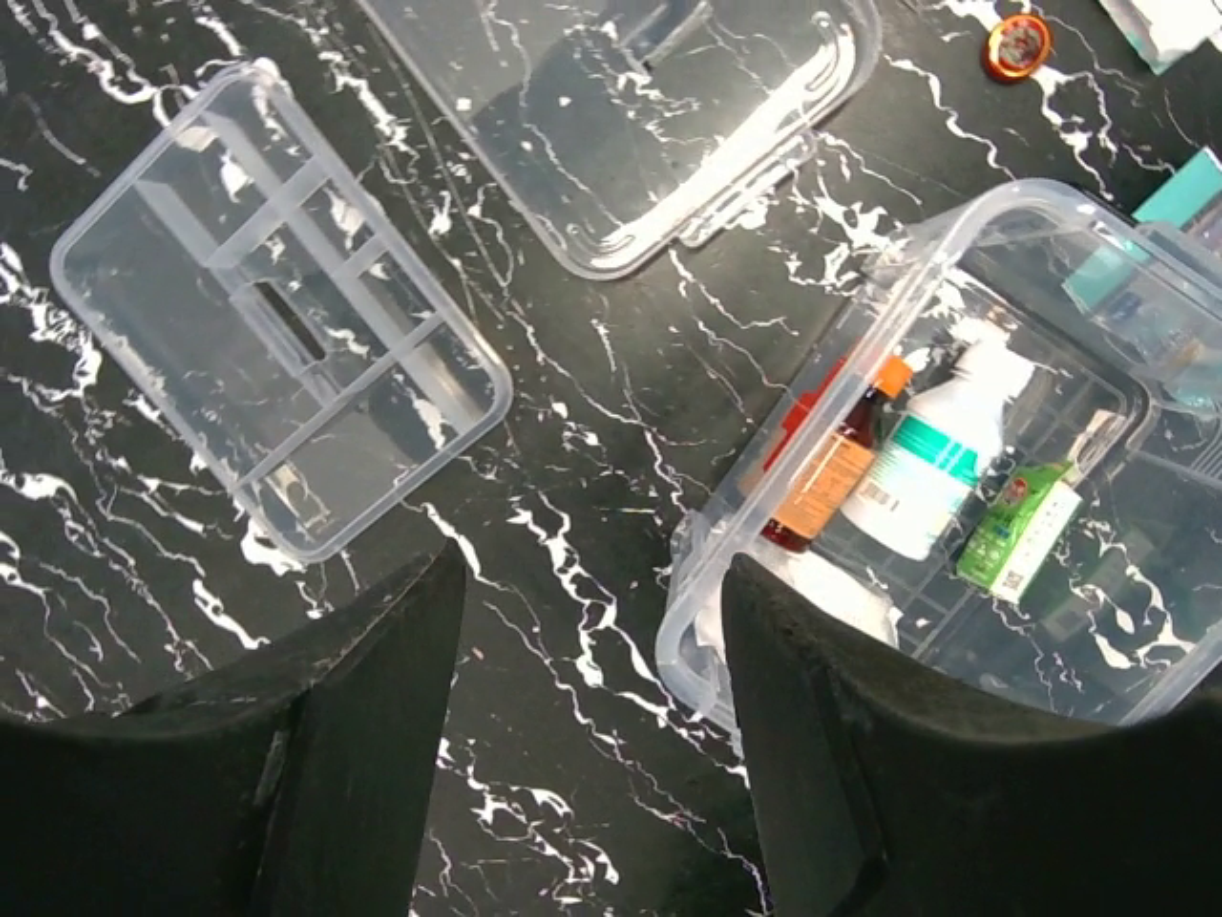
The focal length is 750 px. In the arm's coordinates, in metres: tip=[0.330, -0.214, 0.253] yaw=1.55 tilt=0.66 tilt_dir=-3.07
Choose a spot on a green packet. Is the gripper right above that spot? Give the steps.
Green packet: pixel (1012, 543)
Where the gripper would land: (632, 400)
Error right in the image ≈ 0.177 m
Error up in the image ≈ -0.060 m
Image right, in the arm's axes = (cos(yaw), sin(yaw)) = (cos(1.55), sin(1.55)) = (0.021, 1.000)
Image up, in the arm's axes = (-sin(yaw), cos(yaw)) = (-1.000, 0.021)
Move = error right * image right + error up * image up = 0.177 * (0.021, 1.000) + (-0.060) * (-1.000, 0.021) = (0.064, 0.176) m
New position = tip + move = (0.330, -0.214) + (0.064, 0.176) = (0.394, -0.038) m
Distance to move = sqrt(0.064^2 + 0.176^2) = 0.187 m
Lined up (within 0.02 m)? 0.187 >= 0.02, so no
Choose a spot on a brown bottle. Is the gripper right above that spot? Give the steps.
Brown bottle: pixel (842, 459)
Where the gripper would land: (632, 400)
Error right in the image ≈ 0.094 m
Error up in the image ≈ -0.020 m
Image right, in the arm's axes = (cos(yaw), sin(yaw)) = (cos(1.55), sin(1.55)) = (0.021, 1.000)
Image up, in the arm's axes = (-sin(yaw), cos(yaw)) = (-1.000, 0.021)
Move = error right * image right + error up * image up = 0.094 * (0.021, 1.000) + (-0.020) * (-1.000, 0.021) = (0.022, 0.094) m
New position = tip + move = (0.330, -0.214) + (0.022, 0.094) = (0.352, -0.120) m
Distance to move = sqrt(0.022^2 + 0.094^2) = 0.097 m
Lined up (within 0.02 m)? 0.097 >= 0.02, so no
